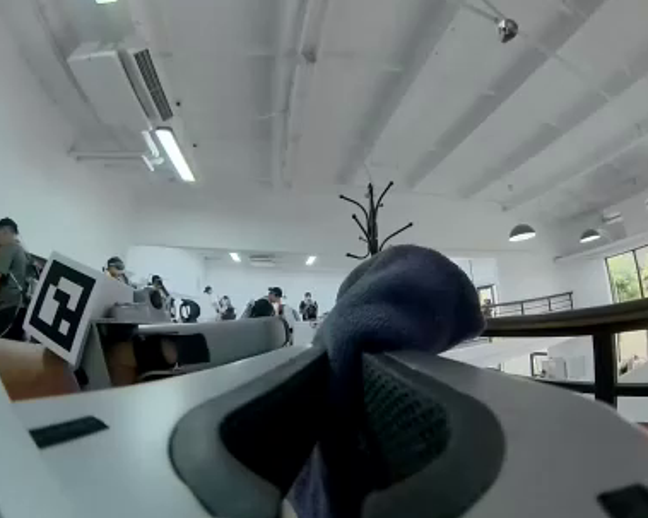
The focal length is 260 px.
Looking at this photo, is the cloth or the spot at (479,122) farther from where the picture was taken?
the spot at (479,122)
